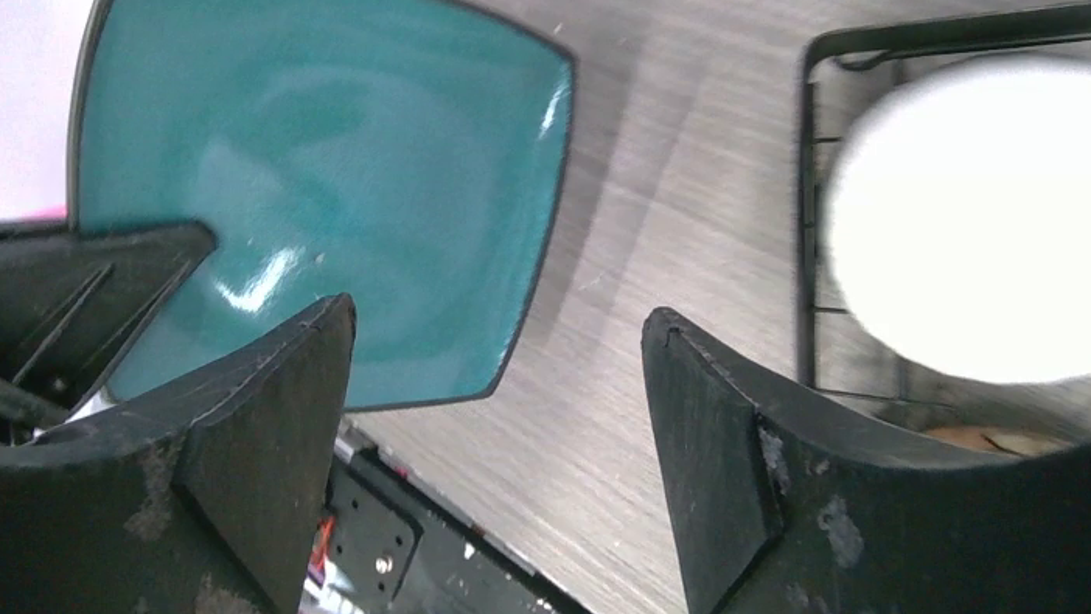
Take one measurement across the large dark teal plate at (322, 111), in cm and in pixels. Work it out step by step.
Physical size ~ 18.1 cm
Opposite edges: (73, 175), (557, 195)
Size in the image = sqrt((557 - 73)**2 + (195 - 175)**2) = 484 px
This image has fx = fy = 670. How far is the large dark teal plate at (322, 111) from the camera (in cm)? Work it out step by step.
Distance from the camera = focal length * physical size / size in the image = 670 * 18.1 / 484 = 25.1 cm
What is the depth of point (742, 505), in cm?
8.8
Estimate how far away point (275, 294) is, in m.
0.271
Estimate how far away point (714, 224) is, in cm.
32.6
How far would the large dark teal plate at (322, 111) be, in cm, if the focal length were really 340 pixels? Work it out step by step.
Distance from the camera = focal length * physical size / size in the image = 340 * 18.1 / 484 = 12.7 cm
